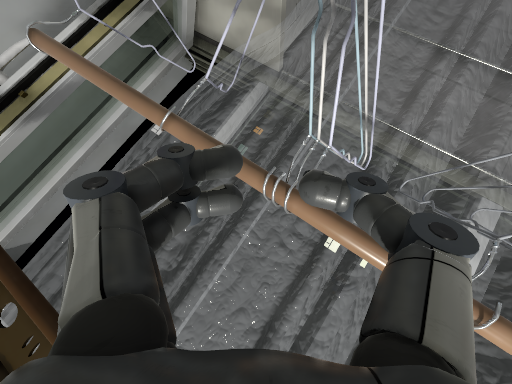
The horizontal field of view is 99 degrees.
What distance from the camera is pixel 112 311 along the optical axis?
0.129ft

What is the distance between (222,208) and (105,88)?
320 mm

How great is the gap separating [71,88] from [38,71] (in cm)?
5.6

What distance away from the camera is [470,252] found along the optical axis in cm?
6.7

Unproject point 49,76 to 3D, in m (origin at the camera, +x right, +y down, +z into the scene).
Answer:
(-0.426, -0.238, 0.452)

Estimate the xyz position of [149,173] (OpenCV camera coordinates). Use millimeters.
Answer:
(-40, -7, 82)

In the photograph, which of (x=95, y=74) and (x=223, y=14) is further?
(x=223, y=14)

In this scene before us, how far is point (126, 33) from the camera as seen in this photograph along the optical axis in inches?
20.63

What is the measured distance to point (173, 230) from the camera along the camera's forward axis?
0.326ft

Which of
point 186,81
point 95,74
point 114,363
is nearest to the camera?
point 114,363

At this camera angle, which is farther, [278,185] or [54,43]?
[54,43]

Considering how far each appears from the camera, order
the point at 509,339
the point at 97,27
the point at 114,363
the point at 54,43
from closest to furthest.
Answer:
the point at 114,363 → the point at 509,339 → the point at 54,43 → the point at 97,27

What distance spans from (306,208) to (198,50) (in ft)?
3.160

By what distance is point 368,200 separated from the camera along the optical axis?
0.302ft

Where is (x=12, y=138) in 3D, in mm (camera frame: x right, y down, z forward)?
(-499, -110, 449)

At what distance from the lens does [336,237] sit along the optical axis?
9.13 inches

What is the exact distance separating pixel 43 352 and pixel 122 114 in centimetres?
76.2

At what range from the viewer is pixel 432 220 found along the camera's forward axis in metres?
0.078

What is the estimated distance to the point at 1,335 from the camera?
0.233 m

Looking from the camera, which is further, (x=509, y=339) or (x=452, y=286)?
(x=509, y=339)

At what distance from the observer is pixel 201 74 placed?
27621 mm

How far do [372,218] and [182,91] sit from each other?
1227.34 inches

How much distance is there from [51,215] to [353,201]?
1.191 meters
